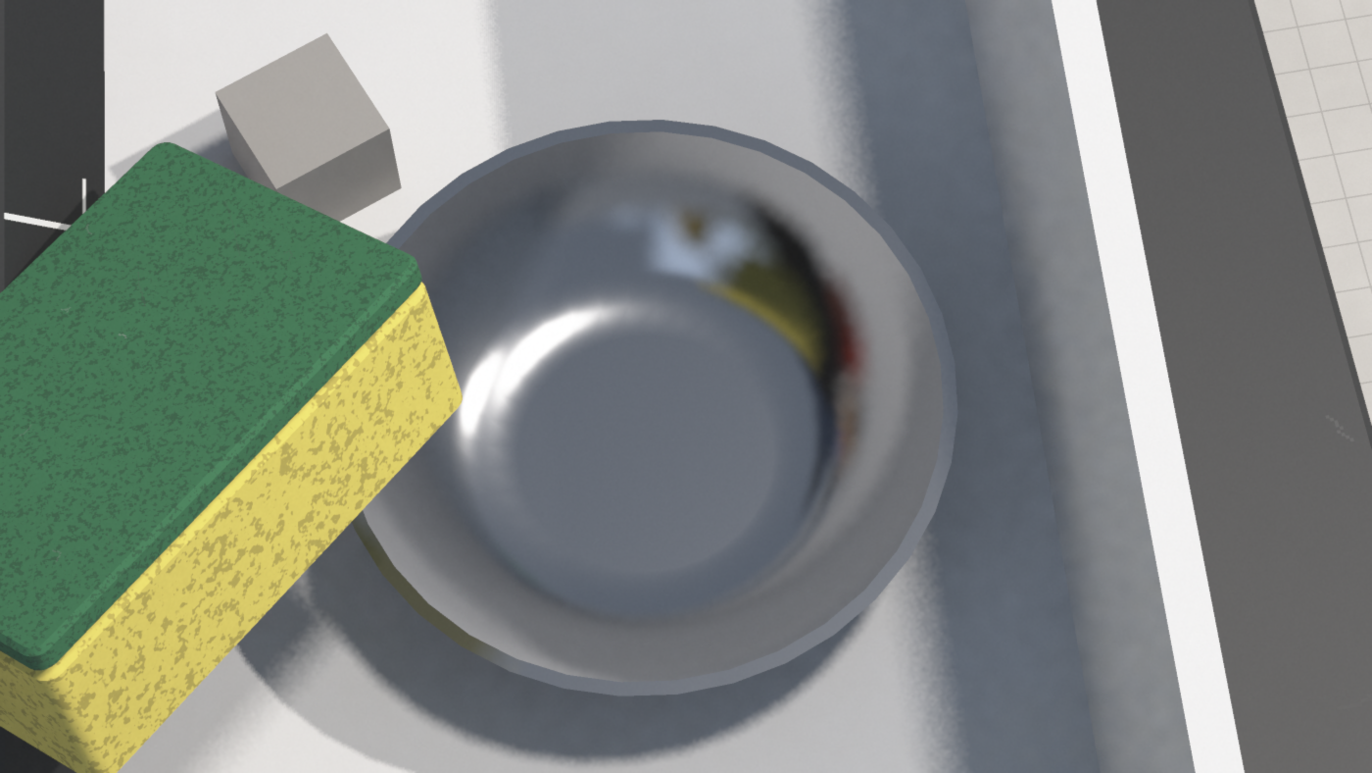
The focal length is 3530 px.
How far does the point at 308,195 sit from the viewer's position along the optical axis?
0.77m

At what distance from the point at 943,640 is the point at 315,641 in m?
0.13

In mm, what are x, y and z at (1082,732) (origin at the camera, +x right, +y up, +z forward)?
(83, -72, 739)

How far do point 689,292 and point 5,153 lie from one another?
178 millimetres

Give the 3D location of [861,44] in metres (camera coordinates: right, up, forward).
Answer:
(0.040, 0.078, 0.808)

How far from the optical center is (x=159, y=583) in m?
0.61

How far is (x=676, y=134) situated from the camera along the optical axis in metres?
0.76

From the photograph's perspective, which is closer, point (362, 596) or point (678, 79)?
point (362, 596)

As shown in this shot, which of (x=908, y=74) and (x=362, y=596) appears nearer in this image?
(x=362, y=596)

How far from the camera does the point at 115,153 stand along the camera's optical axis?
80.0 centimetres

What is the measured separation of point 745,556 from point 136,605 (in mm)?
179

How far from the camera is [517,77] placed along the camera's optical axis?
807 millimetres

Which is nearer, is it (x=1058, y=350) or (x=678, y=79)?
(x=1058, y=350)

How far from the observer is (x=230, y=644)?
636mm

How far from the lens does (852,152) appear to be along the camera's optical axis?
2.614 ft

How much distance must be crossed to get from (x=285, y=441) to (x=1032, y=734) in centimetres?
19.3

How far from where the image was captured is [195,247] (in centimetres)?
65.1
